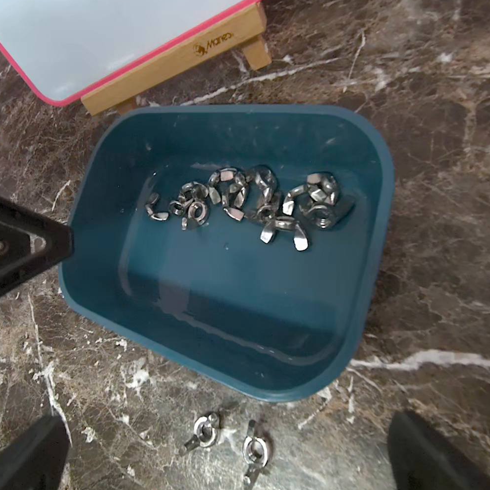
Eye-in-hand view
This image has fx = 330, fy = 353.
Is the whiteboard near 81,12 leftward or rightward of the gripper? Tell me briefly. Should be left.
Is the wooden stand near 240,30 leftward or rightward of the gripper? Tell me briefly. Should be right.
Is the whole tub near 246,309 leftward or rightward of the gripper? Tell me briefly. Should be right.
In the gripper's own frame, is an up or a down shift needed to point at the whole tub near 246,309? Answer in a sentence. You'd move down.
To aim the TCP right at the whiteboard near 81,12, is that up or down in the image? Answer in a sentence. That's a move up.
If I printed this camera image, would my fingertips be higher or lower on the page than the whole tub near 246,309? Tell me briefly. In the camera image, the fingertips appear lower than the whole tub near 246,309.
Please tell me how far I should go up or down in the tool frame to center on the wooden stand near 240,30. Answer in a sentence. Go 11.3 cm up.
